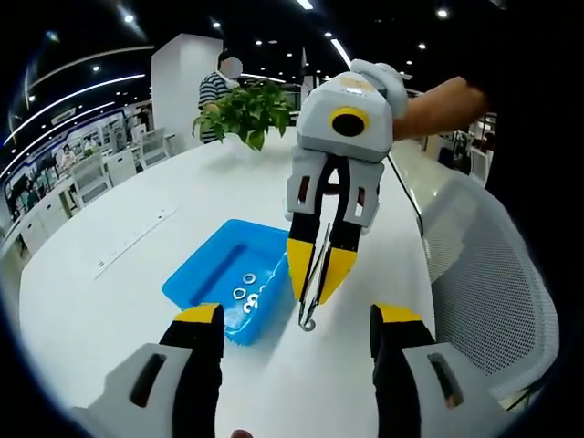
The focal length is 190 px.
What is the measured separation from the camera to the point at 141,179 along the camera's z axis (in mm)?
662

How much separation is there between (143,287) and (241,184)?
398 millimetres

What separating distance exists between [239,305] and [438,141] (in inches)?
223.31

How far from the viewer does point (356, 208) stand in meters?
0.15

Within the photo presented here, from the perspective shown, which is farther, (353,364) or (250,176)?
(250,176)

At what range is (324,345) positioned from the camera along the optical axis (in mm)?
187

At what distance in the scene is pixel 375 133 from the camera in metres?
0.12

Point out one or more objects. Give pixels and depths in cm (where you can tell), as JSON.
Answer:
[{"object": "mesh chair", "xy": [494, 274]}, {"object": "container", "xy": [212, 269], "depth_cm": 26.6}]

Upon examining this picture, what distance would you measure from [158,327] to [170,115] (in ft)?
11.53

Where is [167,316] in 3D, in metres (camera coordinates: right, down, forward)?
(-0.178, 0.133, 0.199)

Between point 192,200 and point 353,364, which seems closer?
point 353,364

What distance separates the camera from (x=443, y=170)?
3.52m

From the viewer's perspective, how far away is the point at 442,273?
0.908 feet

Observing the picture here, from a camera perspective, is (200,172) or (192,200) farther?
(200,172)

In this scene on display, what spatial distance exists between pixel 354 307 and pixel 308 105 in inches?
9.29

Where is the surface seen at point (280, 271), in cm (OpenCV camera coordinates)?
(-1.9, 6.4, 23.5)

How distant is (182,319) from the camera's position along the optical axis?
0.259 ft

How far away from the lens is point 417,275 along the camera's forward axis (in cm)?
26.7
